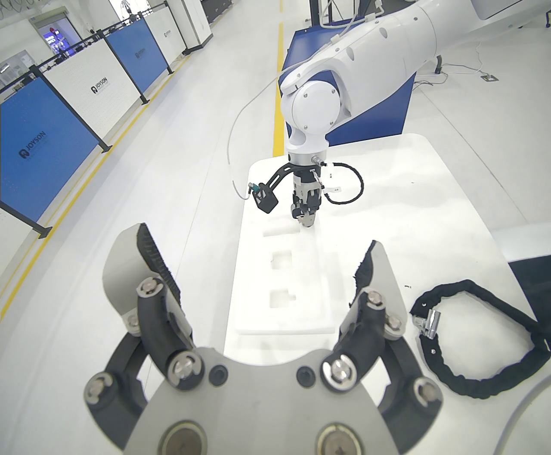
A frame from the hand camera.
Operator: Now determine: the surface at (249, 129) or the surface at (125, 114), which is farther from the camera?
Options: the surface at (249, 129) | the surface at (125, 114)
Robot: the surface at (125, 114)
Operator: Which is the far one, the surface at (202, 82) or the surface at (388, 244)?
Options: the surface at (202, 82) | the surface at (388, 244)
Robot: the surface at (202, 82)
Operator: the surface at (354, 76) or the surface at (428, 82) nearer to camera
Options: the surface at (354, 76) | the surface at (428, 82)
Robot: the surface at (354, 76)
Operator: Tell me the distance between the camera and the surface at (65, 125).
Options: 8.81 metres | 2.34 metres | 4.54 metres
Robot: 2.34 metres
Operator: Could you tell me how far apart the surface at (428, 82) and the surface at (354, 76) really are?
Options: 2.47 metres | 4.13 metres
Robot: 2.47 metres
